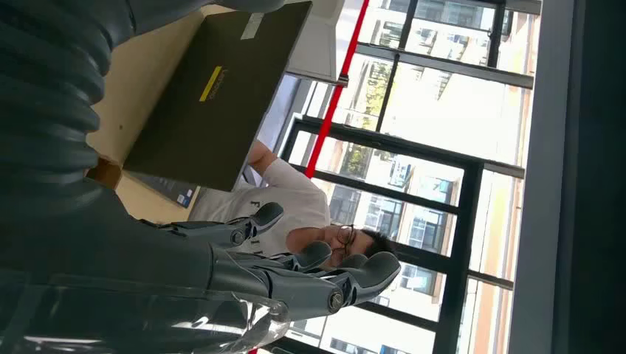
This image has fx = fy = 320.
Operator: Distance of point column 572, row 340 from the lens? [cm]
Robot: 266.9 cm, roughly.
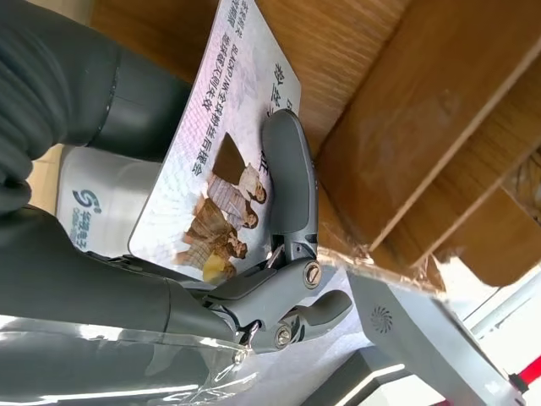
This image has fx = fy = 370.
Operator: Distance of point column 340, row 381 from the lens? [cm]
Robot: 314.6 cm, roughly.
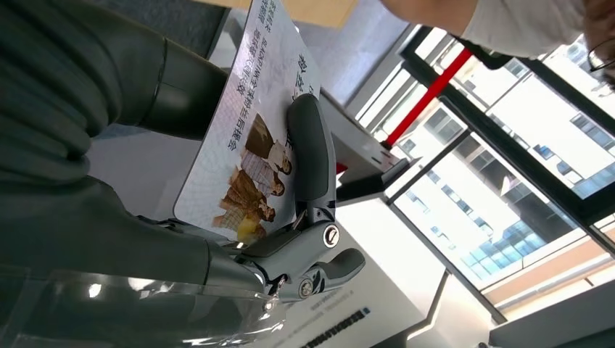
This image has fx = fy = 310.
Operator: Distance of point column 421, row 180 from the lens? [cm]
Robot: 387.7 cm, roughly.
